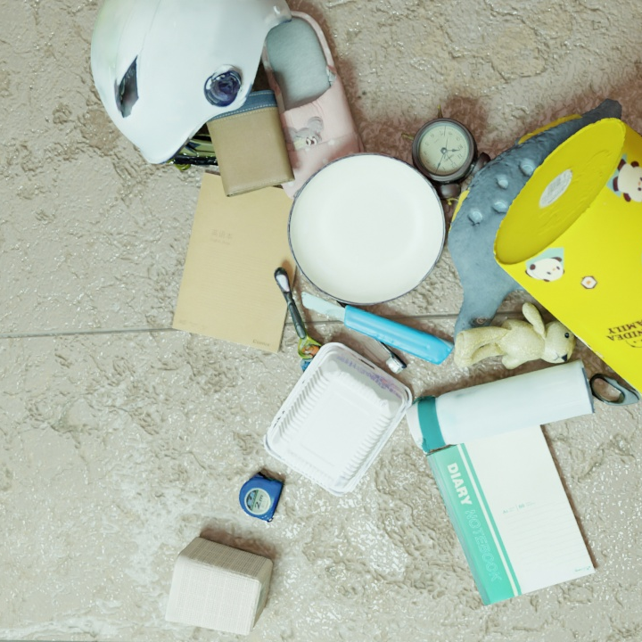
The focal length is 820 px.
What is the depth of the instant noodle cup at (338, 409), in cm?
102.9
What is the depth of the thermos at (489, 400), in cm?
100.2
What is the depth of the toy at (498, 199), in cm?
96.5
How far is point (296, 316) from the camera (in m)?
1.036
